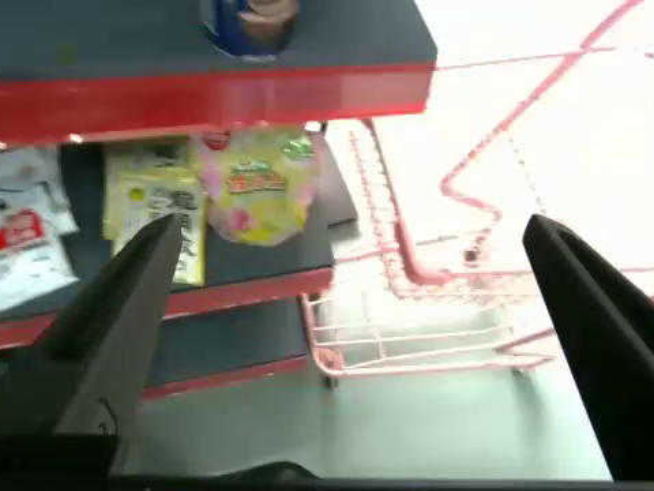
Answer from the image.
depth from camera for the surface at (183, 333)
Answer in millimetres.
969 millimetres
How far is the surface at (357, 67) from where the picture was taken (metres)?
0.313 metres
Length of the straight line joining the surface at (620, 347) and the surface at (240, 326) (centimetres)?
95.5 centimetres
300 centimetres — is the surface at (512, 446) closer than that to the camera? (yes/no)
Yes
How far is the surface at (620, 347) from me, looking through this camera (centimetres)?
8.6 centimetres
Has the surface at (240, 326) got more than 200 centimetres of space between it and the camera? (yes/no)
No
